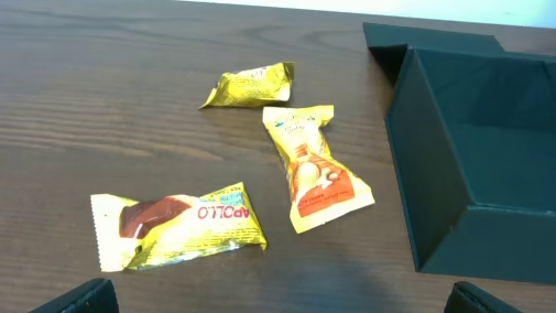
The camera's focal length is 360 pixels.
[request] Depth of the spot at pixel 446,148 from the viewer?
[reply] It's 23.1 centimeters away.
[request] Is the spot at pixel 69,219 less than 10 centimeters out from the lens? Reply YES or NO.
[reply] NO
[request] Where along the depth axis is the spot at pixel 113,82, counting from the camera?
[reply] Maybe 39.8 centimeters.
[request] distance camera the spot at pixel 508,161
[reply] Estimated at 33.7 centimeters.
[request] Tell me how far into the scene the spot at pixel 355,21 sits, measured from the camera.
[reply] It's 55.4 centimeters away.
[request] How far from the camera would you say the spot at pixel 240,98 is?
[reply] Estimated at 36.5 centimeters.
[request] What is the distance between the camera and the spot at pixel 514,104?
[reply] Roughly 35.4 centimeters.
